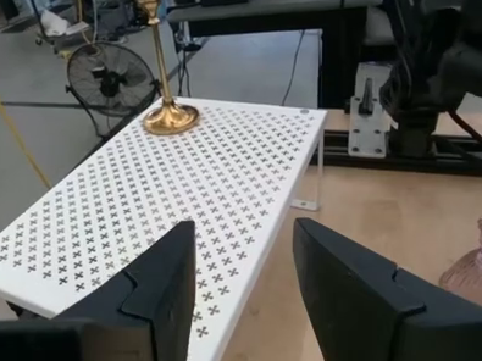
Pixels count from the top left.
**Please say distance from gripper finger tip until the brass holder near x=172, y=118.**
347 millimeters

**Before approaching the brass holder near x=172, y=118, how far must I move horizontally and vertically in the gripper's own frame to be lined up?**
left 47 millimeters; down 50 millimeters

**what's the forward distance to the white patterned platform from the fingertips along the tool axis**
239 millimeters

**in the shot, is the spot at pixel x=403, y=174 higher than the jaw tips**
yes

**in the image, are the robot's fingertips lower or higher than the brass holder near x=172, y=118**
lower

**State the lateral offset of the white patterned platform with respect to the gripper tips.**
left 2 millimeters

